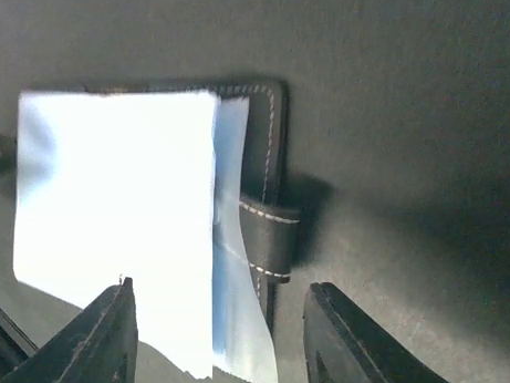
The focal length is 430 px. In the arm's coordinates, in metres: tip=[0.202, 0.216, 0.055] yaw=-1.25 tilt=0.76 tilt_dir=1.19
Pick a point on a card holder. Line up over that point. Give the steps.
Card holder: at (270, 225)
Going straight down, the gripper lands at: (314, 261)
Gap right in the image: about -0.009 m
Gap up in the image: about 0.012 m
Image right, in the arm's axes = (cos(yaw), sin(yaw)) = (cos(-1.25), sin(-1.25)) = (0.315, -0.949)
Image up, in the arm's axes = (-sin(yaw), cos(yaw)) = (0.949, 0.315)
Move = gap right * image right + gap up * image up = -0.009 * (0.315, -0.949) + 0.012 * (0.949, 0.315) = (0.009, 0.012) m
Goal = tip + move = (0.202, 0.216) + (0.009, 0.012) = (0.211, 0.228) m
Distance to move = sqrt(0.009^2 + 0.012^2) = 0.015 m
Lined up to begin with (within 0.02 m)? 0.015 < 0.02, so yes
